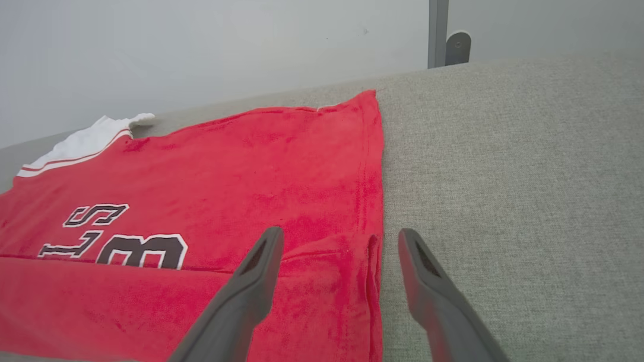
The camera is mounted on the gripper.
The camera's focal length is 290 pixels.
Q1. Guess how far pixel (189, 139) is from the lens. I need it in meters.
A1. Around 0.311 m.

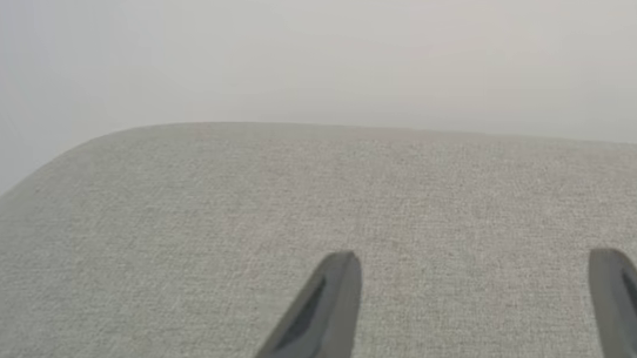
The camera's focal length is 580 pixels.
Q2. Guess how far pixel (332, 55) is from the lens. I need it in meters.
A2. Around 0.693 m.

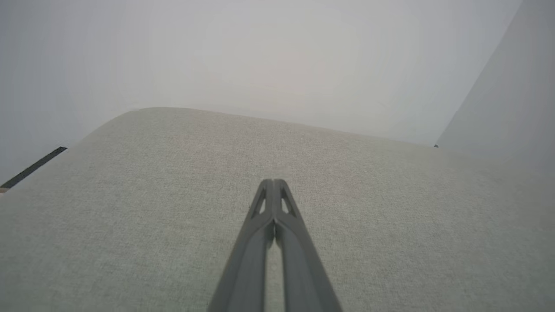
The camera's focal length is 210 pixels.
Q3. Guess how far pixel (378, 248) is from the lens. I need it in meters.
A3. Around 0.214 m.

